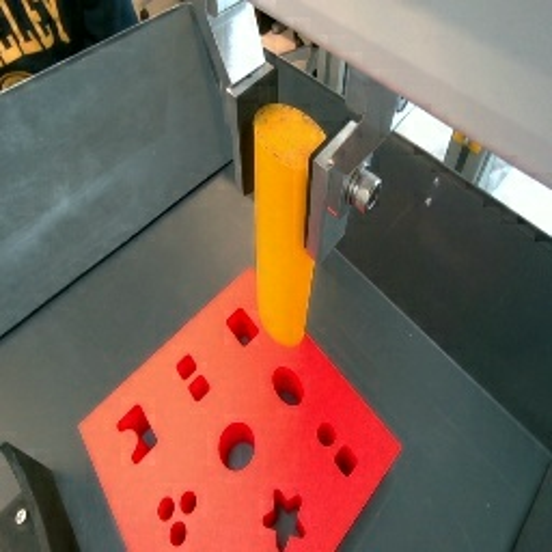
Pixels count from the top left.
**Question:** Would you say the point at [447, 356] or the peg located at [281, 249] is farther from the camera?
Options: the peg located at [281, 249] | the point at [447, 356]
**Answer:** the point at [447, 356]

**Question:** How far from the point at [447, 356] is the peg located at [281, 249]?
Options: 72.1 cm | 34.7 cm
**Answer:** 34.7 cm

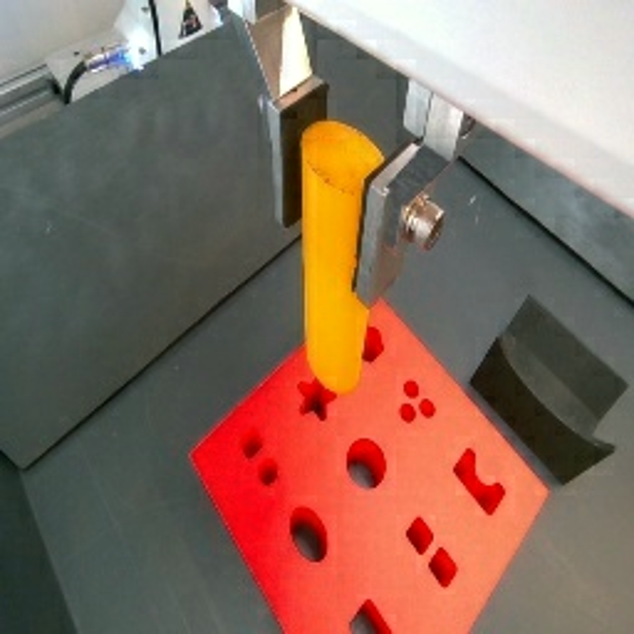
**Question:** Would you say the point at [333, 536] or the point at [243, 28] is farther from the camera?
Options: the point at [333, 536] | the point at [243, 28]
**Answer:** the point at [333, 536]

**Question:** How far from the point at [243, 28] is the red block located at [367, 553]?
Options: 6.5 cm | 13.8 cm | 29.5 cm
**Answer:** 29.5 cm

